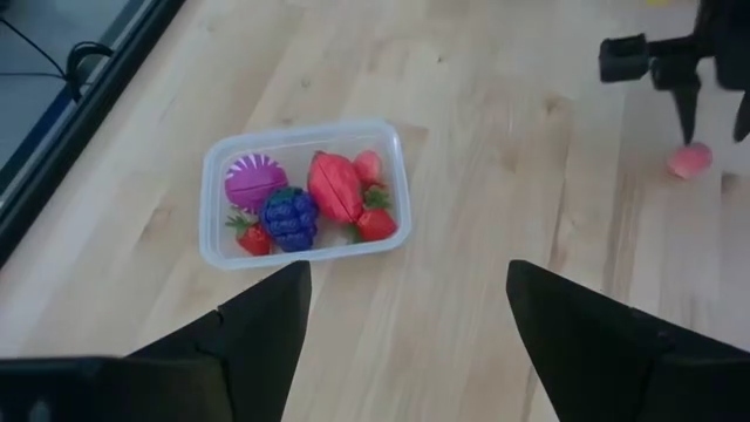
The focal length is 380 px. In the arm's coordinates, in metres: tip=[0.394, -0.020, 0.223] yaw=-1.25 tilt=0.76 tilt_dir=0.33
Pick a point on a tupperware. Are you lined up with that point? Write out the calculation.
Tupperware: at (223, 176)
Spot straight below the gripper: (395, 345)
Gap right in the picture ≈ -0.151 m
Gap up in the picture ≈ 0.141 m
Picture right, in the arm's axes = (cos(yaw), sin(yaw)) = (cos(-1.25), sin(-1.25)) = (0.315, -0.949)
Picture up, in the arm's axes = (-sin(yaw), cos(yaw)) = (0.949, 0.315)
Move = gap right × picture right + gap up × picture up = -0.151 × (0.315, -0.949) + 0.141 × (0.949, 0.315) = (0.086, 0.188) m
New position = tip + move = (0.394, -0.020) + (0.086, 0.188) = (0.480, 0.168) m
Distance to move = √(0.086² + 0.188²) = 0.207 m
Lined up (within 0.02 m)? 0.207 ≥ 0.02, so no
